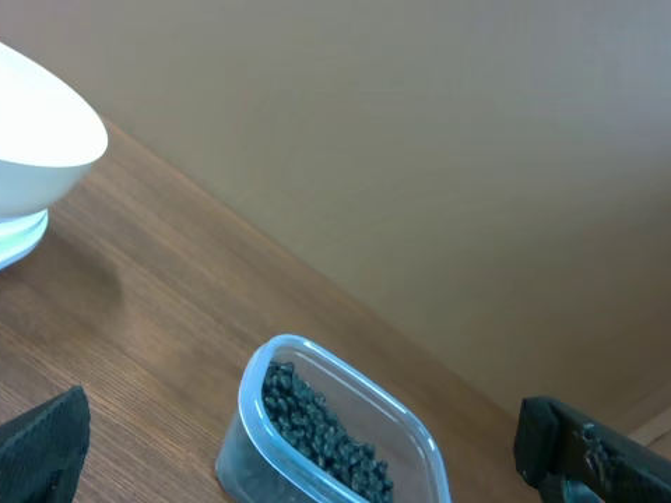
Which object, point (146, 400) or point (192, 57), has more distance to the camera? Point (192, 57)
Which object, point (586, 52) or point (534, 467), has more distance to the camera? Point (586, 52)
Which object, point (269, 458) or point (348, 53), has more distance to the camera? Point (348, 53)
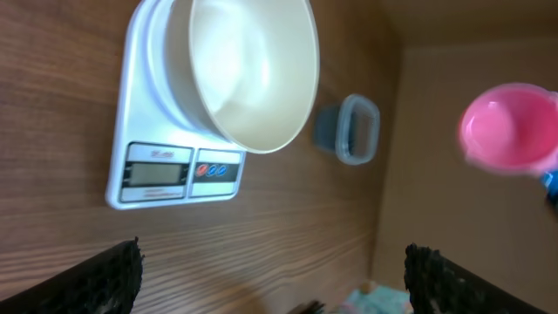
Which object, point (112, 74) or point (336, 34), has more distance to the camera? Point (336, 34)
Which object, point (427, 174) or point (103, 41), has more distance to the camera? Point (427, 174)
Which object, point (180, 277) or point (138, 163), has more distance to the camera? Point (180, 277)
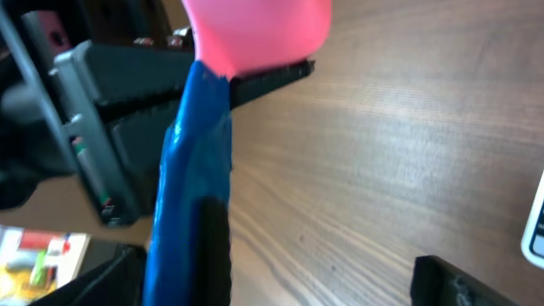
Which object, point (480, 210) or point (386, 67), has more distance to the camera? Point (386, 67)
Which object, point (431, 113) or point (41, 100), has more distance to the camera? Point (431, 113)
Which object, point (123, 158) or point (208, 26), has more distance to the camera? Point (123, 158)
